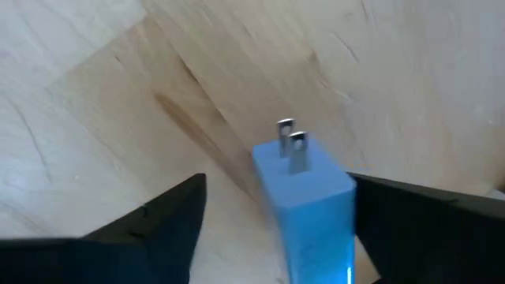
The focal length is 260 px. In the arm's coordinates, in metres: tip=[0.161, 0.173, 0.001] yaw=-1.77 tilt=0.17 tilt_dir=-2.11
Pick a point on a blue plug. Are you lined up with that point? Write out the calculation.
Blue plug: pixel (307, 196)
Spot straight below the gripper: (276, 184)
Gap right in the image ≈ 0.002 m
Gap up in the image ≈ 0.014 m, ignoring height (the point only appears below the landing spot because of the viewpoint)
Image right, in the arm's axes = (cos(yaw), sin(yaw)) = (cos(-1.77), sin(-1.77)) = (-0.198, -0.980)
Image up, in the arm's axes = (-sin(yaw), cos(yaw)) = (0.980, -0.198)
Move = gap right · image right + gap up · image up = 0.002 · (-0.198, -0.980) + 0.014 · (0.980, -0.198) = (0.013, -0.005) m
Target = tip + move = (0.161, 0.173) + (0.013, -0.005) = (0.174, 0.168) m
Distance to move = √(0.013² + (-0.005)²) = 0.014 m
Lined up (within 0.02 m)? 0.014 < 0.02, so yes
